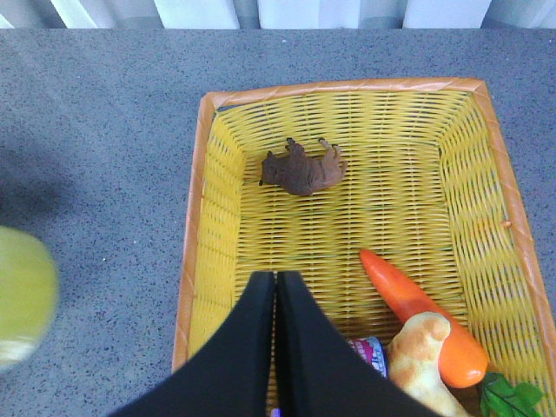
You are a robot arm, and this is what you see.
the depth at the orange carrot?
about 0.340 meters
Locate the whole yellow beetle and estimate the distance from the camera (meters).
no whole yellow beetle in this image
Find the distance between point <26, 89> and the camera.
about 0.539 meters
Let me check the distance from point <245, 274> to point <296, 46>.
about 0.299 meters
